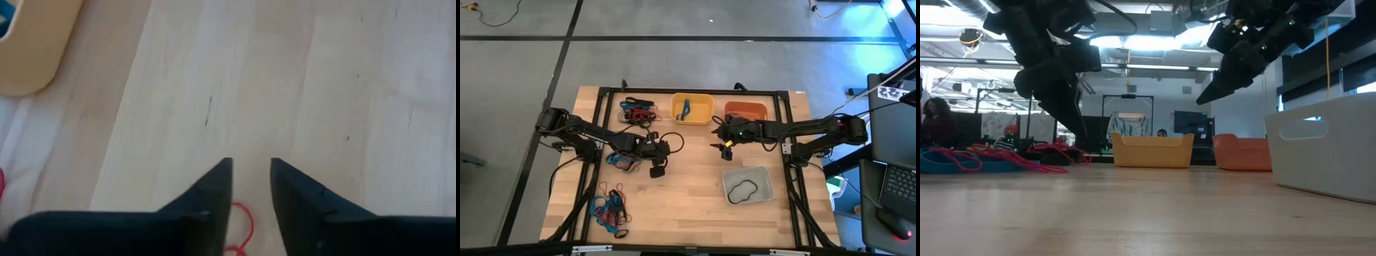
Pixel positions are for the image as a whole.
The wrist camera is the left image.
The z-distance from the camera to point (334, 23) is 17.4 centimetres.
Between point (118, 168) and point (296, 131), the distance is 13.4 centimetres.
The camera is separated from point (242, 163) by 16.3 centimetres.
